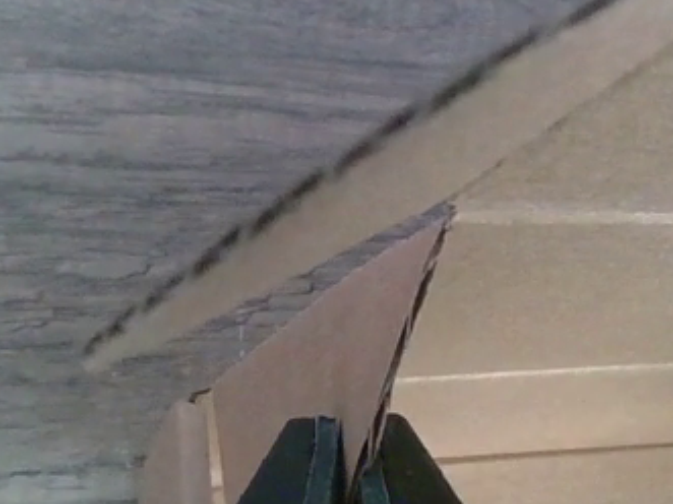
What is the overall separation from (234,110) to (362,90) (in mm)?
42

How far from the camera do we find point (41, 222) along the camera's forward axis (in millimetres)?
200

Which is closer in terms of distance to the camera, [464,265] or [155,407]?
[464,265]

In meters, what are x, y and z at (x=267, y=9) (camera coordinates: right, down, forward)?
(-0.021, -0.074, 0.238)

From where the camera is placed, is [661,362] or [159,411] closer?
[661,362]

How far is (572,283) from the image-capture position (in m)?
0.119

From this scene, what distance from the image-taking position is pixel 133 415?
19.9 cm

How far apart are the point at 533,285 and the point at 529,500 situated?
130 mm

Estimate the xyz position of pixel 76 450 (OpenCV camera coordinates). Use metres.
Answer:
(-0.061, 0.046, 0.192)

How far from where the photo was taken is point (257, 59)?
23.3cm

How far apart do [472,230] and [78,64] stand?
155mm

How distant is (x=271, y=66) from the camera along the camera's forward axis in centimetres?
23.5

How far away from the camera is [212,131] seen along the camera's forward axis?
8.77 inches

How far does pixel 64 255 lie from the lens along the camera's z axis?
7.90 inches

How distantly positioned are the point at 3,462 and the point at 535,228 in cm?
14.3

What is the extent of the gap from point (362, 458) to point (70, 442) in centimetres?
12.7

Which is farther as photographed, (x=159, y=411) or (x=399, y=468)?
(x=159, y=411)

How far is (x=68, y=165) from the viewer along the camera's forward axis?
0.206 m

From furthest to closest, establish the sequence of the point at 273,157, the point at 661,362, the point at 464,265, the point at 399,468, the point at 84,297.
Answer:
the point at 273,157 > the point at 84,297 > the point at 661,362 > the point at 464,265 > the point at 399,468

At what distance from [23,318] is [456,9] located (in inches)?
6.65

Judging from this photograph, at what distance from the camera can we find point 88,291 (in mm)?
201

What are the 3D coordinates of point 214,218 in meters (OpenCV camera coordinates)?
(-0.033, -0.009, 0.217)

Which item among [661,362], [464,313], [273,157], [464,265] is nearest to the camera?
[464,265]
